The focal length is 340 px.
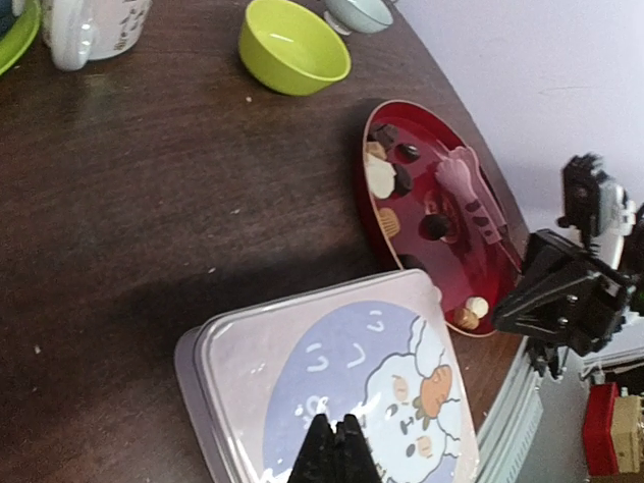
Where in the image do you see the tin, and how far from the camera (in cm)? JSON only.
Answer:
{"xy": [332, 384], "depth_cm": 16.5}

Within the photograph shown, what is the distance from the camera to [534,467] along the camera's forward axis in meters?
0.37

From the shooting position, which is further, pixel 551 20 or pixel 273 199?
pixel 551 20

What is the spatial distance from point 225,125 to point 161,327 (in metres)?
0.16

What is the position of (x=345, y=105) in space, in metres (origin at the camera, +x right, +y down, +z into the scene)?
(0.026, -0.153, 0.365)

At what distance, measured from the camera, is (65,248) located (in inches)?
6.37

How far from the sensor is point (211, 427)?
5.28 inches

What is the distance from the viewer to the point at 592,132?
1.664 ft

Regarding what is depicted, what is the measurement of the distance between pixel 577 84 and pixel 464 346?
22.34 inches

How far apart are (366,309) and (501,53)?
677 mm

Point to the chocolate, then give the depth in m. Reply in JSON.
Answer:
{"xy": [381, 178], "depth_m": 0.316}

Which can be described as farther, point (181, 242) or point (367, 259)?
point (367, 259)

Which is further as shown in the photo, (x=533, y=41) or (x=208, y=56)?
(x=533, y=41)

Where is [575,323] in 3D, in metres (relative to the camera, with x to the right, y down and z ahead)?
(0.195, 0.062, 0.209)

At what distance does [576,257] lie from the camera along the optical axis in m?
0.21

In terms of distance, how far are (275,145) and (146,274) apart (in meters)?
0.15

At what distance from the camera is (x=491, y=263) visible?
426 millimetres

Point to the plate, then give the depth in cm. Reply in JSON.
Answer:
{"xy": [475, 252], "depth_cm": 42.3}

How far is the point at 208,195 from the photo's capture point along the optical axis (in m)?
0.23

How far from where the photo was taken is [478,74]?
632 mm
